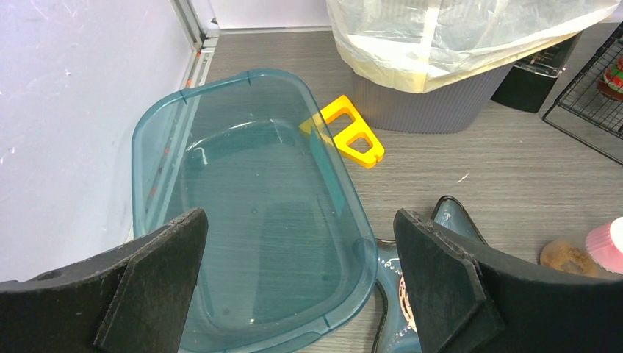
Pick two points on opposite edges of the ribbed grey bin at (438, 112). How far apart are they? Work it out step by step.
Actual size: about 18.8 cm
Opposite edges: (354, 104), (489, 98)
Size in pixels = sqrt((489 - 354)^2 + (104 - 98)^2) = 135 px
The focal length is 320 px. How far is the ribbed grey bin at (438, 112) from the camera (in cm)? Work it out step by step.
Distance = focal length * actual size / size in pixels = 320 * 18.8 / 135 = 44.6 cm
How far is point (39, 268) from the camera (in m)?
0.34
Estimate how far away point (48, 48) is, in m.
0.35
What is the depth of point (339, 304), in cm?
30.7
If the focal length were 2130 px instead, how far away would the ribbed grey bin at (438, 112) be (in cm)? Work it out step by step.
Distance = focal length * actual size / size in pixels = 2130 * 18.8 / 135 = 296.6 cm
